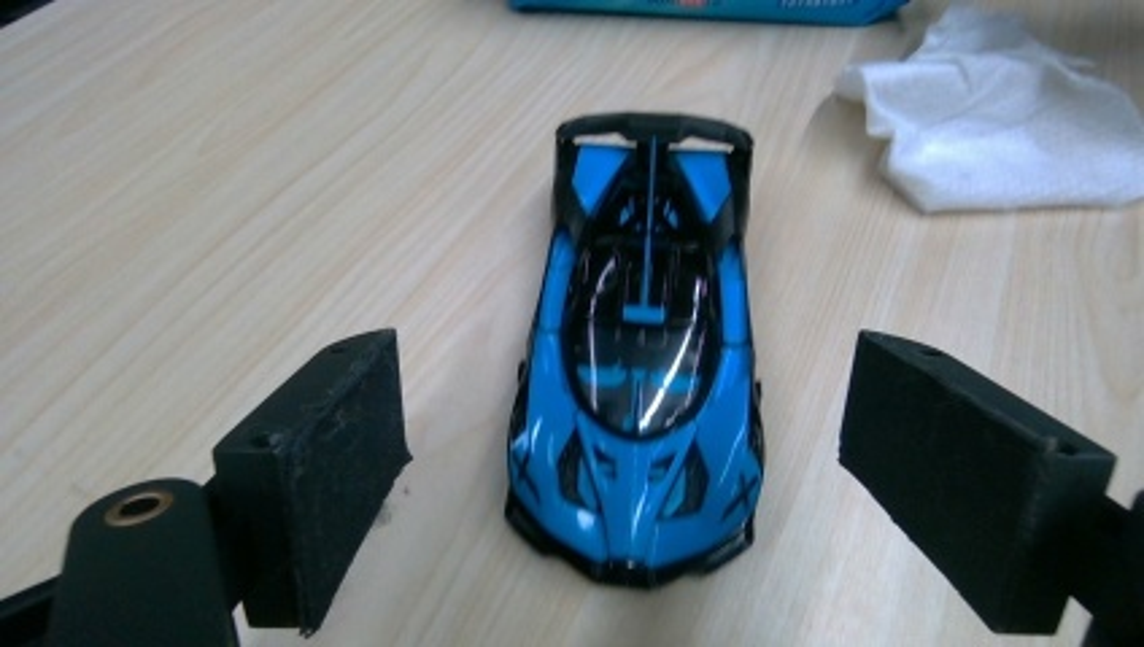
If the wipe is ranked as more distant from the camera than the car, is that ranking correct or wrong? Correct.
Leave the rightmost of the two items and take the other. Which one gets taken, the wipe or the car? The car.
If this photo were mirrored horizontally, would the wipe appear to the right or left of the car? Left.
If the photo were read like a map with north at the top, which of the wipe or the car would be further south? The car.
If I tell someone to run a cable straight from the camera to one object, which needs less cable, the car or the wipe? The car.
